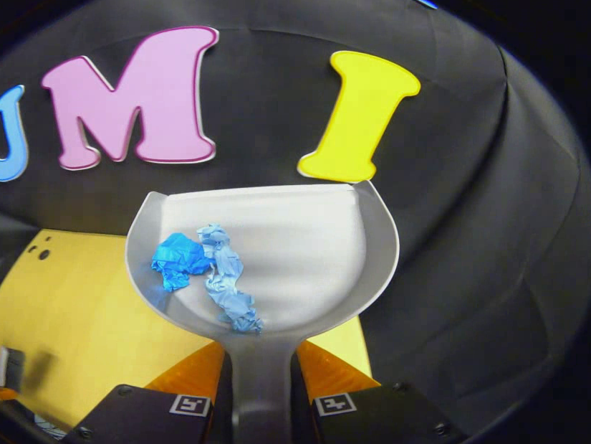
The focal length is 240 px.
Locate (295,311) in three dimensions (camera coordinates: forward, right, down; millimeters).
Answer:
(144, 2, 68)

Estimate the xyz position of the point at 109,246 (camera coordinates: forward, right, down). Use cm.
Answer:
(44.6, -47.8, 6.4)

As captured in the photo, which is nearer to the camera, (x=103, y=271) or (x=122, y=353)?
(x=122, y=353)

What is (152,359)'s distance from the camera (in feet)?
0.88

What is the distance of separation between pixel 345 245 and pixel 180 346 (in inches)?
13.94

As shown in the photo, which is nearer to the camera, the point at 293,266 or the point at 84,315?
the point at 293,266

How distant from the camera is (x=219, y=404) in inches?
2.24

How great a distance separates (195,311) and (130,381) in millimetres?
314

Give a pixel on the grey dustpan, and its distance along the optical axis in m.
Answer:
[299, 247], 0.170 m

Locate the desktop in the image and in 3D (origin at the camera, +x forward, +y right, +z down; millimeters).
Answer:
(83, 312), at (281, -429, 207)

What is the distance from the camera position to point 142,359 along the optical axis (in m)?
0.26

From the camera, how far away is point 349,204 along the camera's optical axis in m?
0.19

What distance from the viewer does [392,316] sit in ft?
1.53

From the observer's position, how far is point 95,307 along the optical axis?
303mm

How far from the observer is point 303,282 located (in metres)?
0.16

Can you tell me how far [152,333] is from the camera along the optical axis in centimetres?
30.9

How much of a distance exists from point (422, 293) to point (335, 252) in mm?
410

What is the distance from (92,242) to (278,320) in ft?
2.01

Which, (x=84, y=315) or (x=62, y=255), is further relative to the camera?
(x=62, y=255)
